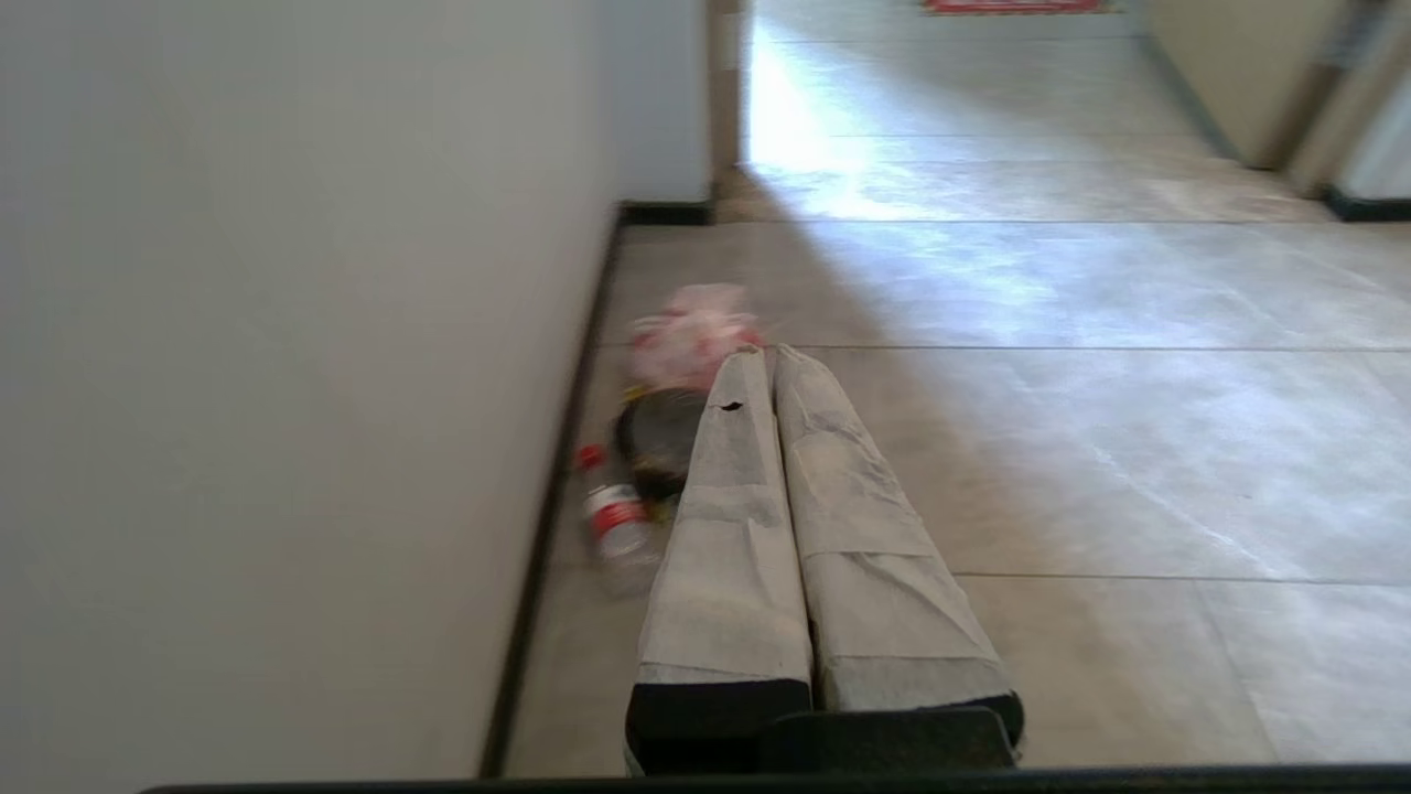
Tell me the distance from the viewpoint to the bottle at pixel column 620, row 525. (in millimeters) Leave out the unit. 853
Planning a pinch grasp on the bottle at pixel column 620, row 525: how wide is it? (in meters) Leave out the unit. 0.069
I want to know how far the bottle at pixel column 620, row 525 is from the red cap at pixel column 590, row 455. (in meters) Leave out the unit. 0.127
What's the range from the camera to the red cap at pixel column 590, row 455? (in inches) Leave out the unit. 37.1
